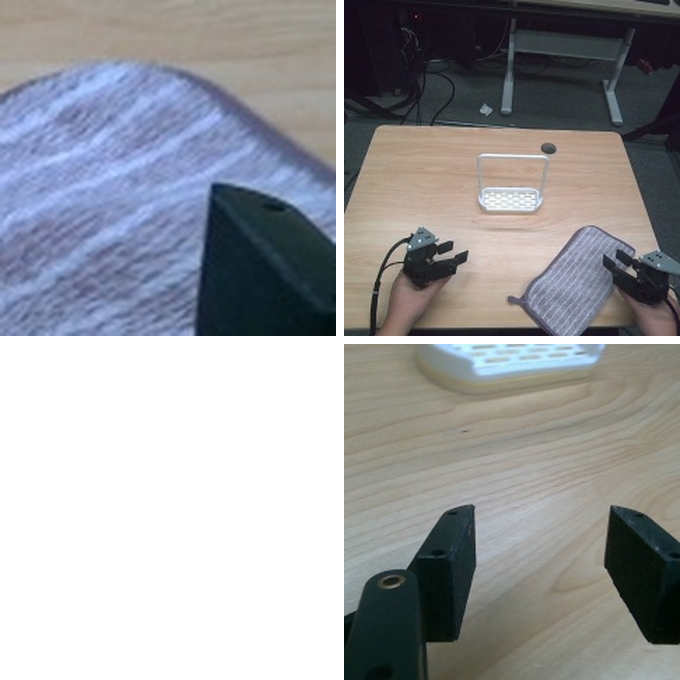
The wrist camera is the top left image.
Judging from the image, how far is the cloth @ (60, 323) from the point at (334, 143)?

Roughly 0.087 m.

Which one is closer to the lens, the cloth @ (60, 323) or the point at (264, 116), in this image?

The cloth @ (60, 323).

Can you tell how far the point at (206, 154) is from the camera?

Roughly 0.199 m.

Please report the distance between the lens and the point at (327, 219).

Roughly 0.186 m.

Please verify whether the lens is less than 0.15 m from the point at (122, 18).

No.

